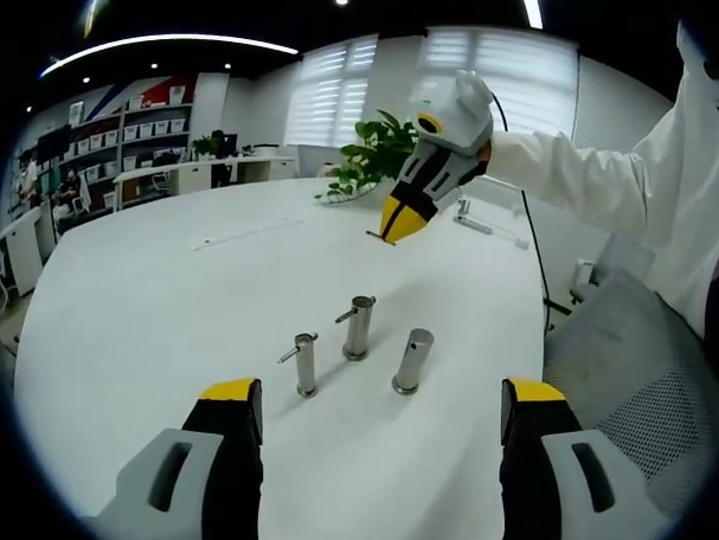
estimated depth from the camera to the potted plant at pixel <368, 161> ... 81 centimeters
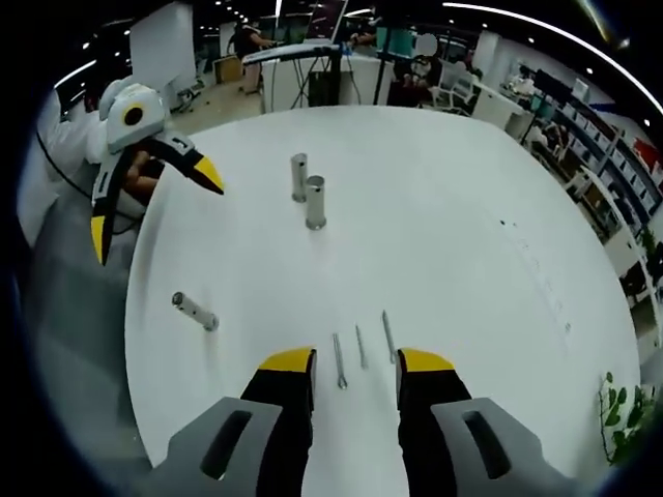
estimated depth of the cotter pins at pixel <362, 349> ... 19 centimeters
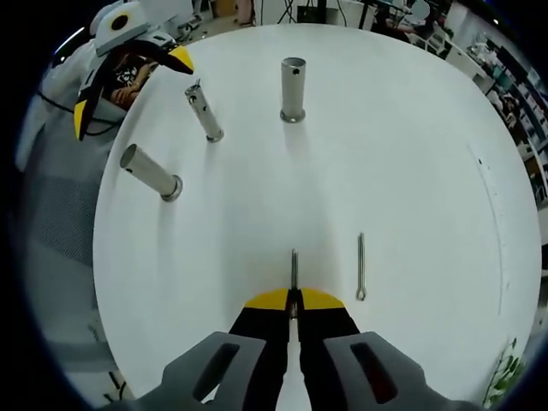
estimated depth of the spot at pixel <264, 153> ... 16 centimeters
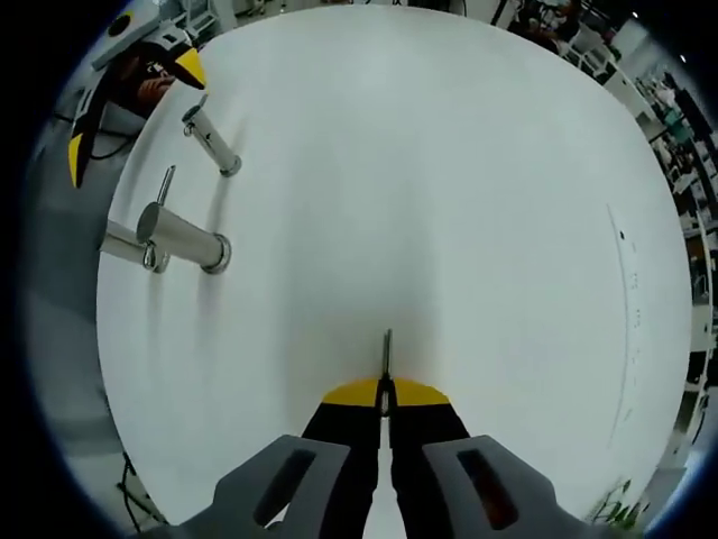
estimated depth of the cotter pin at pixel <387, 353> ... 13 centimeters
